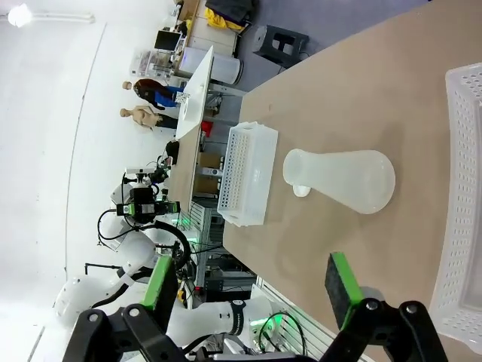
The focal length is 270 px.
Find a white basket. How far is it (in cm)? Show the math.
Pixel: (254, 141)
Opposite edges: (239, 226), (255, 122)
Span in the image = √((255 - 239)² + (226 - 122)²) = 105 px
Physical span ≈ 27.9 cm
Depth = focal length × physical span / span in the image = 270 × 27.9 / 105 = 71.7 cm
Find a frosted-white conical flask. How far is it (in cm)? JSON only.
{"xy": [357, 179], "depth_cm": 35.7}
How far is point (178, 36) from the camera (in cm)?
319.7
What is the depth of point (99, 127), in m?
4.17
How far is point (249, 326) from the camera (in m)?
0.82
